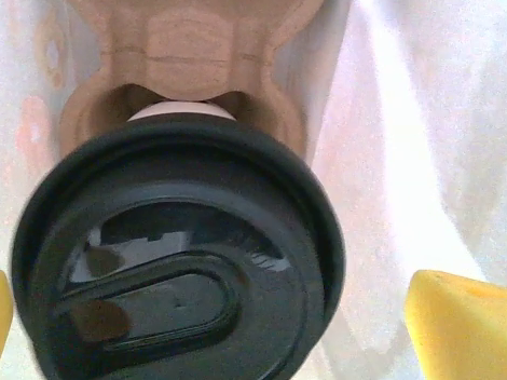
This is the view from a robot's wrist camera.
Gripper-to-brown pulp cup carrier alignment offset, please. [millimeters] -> 5 mm left and 32 mm up
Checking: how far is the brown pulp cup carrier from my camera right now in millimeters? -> 170 mm
